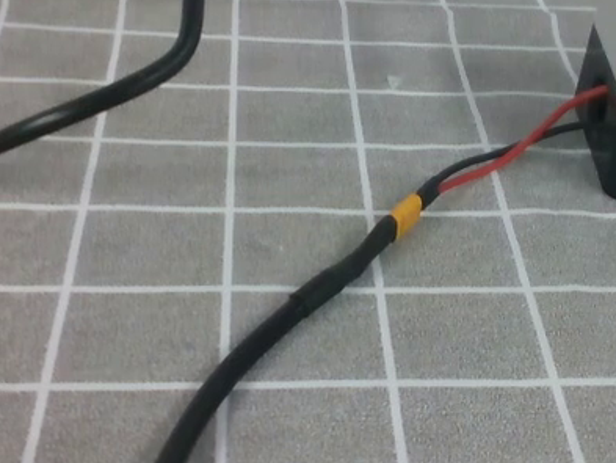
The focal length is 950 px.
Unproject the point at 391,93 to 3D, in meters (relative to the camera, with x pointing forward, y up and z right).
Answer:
(0.391, 0.057, 0.034)

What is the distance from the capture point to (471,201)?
0.338 m

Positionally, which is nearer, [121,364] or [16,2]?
[121,364]

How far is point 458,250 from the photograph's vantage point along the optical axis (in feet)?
1.042

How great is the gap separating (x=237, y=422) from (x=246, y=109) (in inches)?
6.10

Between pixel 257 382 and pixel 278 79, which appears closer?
pixel 257 382

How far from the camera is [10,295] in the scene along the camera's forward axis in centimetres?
29.2

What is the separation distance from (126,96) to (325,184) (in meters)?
0.077

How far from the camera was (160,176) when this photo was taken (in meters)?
0.341

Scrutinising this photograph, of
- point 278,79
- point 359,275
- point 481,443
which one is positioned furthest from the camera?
point 278,79

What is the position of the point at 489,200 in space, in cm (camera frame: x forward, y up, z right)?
(33.9, 1.1, 6.5)

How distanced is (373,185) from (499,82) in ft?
0.308

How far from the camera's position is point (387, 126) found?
0.373m

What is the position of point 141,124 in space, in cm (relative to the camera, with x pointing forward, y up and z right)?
(36.6, 4.0, -6.2)

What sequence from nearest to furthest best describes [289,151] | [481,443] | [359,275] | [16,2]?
[481,443] < [359,275] < [289,151] < [16,2]

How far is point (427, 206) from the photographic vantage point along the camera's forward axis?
0.328m

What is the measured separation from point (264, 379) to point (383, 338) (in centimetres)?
3.9

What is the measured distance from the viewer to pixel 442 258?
31.4 centimetres

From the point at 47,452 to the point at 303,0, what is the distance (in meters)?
0.266

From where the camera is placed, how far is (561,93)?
0.398m

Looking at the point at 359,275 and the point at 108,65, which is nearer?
the point at 359,275

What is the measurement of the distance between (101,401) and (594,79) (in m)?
0.221

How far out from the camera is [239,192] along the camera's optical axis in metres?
0.337
